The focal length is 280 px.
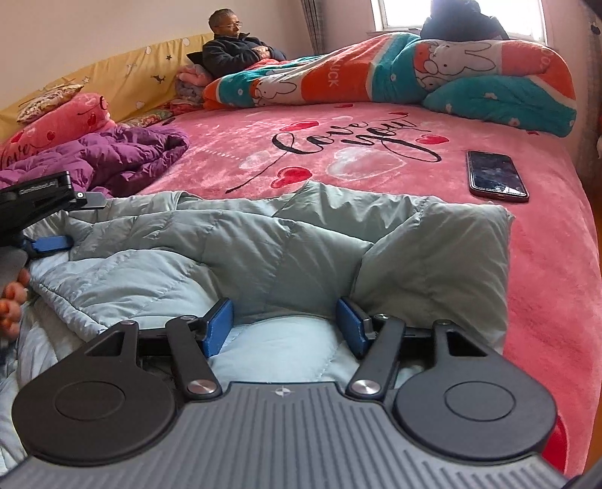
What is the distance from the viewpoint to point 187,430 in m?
0.045

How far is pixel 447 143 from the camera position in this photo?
357 millimetres

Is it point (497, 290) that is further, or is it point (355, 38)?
point (355, 38)

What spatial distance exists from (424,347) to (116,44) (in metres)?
2.071

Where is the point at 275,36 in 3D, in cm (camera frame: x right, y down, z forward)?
(-15.6, -173.3, 181.5)

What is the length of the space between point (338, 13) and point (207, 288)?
8.121 ft

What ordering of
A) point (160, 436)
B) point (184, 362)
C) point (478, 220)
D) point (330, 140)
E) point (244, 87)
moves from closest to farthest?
1. point (160, 436)
2. point (184, 362)
3. point (478, 220)
4. point (330, 140)
5. point (244, 87)

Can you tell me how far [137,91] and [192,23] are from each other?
0.661m

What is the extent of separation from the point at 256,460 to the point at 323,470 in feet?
0.040

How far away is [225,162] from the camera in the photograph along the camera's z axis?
43.7 centimetres

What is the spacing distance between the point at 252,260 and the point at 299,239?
0.083 ft

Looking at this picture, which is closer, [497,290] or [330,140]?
[497,290]

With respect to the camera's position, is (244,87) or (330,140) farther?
(244,87)

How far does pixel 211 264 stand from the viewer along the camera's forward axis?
0.146 meters

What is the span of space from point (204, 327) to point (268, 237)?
61 mm

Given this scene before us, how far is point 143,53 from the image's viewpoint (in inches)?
50.85

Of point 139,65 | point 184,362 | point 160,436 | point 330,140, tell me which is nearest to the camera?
point 160,436

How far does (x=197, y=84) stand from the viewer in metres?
1.330

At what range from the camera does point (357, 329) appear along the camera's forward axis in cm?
10.0

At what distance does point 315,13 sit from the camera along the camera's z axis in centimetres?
173.8

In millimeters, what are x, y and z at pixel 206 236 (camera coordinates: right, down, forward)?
(-49, -7, 150)

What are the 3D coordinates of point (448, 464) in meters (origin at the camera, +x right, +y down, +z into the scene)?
(0.029, 0.040, 0.034)

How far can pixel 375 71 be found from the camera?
60.4cm
